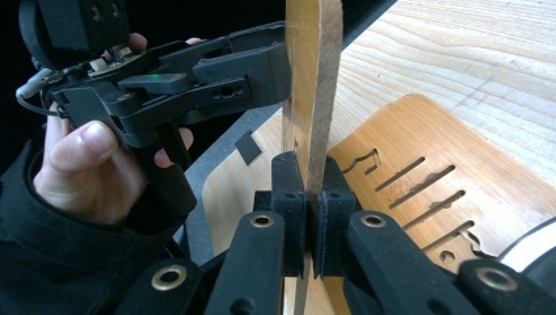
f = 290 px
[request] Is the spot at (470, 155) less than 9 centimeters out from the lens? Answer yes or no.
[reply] No.
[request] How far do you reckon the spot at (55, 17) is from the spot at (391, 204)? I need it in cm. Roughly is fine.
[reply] About 20 centimeters.
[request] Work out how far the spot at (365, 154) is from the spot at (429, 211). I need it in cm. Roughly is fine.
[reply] About 6 centimeters.
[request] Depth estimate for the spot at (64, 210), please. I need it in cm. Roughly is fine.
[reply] About 17 centimeters.
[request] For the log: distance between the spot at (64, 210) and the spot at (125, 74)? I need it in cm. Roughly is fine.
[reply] About 9 centimeters.
